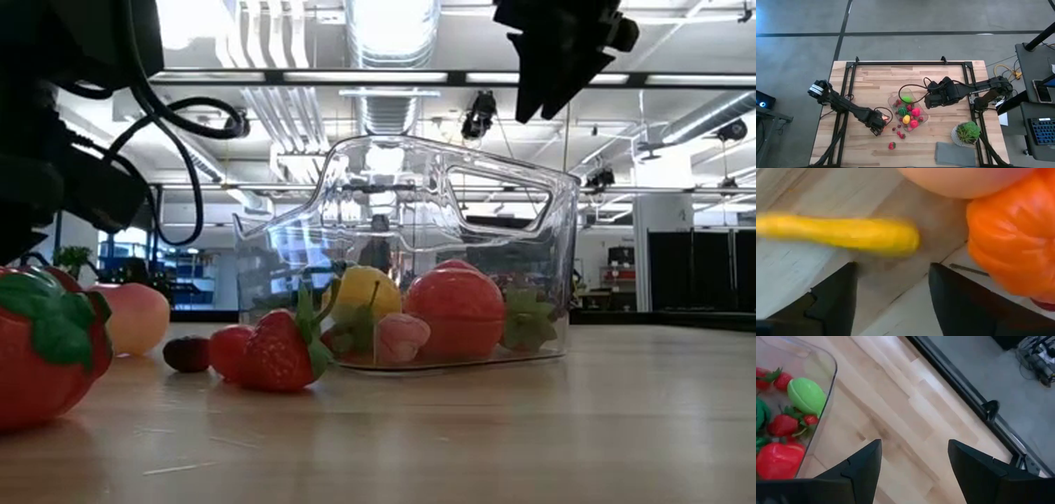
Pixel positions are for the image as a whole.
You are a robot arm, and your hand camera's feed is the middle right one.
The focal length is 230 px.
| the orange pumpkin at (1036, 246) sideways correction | Right: 0.036 m |
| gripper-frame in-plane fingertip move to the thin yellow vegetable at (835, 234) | Left: 0.025 m; up: 0.022 m |
